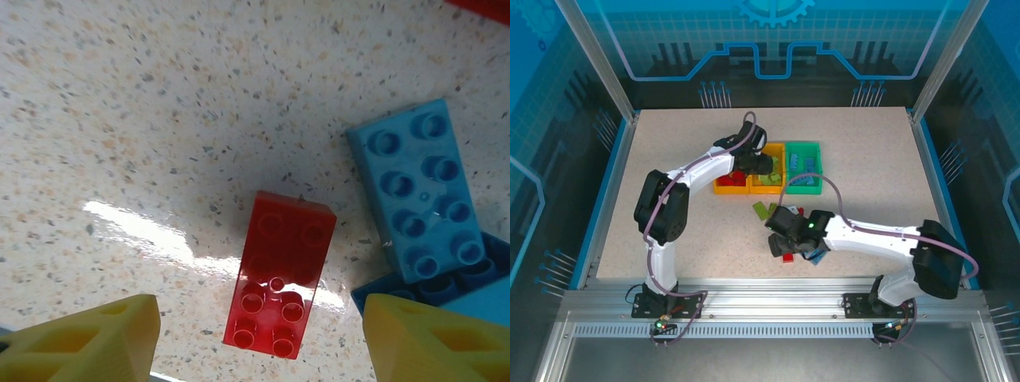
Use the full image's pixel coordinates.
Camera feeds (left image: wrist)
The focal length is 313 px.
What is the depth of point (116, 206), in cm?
14.0
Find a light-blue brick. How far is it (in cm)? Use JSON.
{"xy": [418, 200], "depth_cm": 11.4}
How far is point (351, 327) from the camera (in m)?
0.145
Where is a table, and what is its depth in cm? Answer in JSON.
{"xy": [160, 95], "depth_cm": 13.0}
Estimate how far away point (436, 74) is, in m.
0.123
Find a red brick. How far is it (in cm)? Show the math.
Location: (279, 275)
Opposite edges: (240, 266), (317, 285)
Apparent size = √((317 − 240)² + (285 − 266)²) = 79 px
Physical size ≈ 3.1 cm
Distance from the camera = focal length × physical size / apparent size = 313 × 3.1 / 79 = 12.3 cm
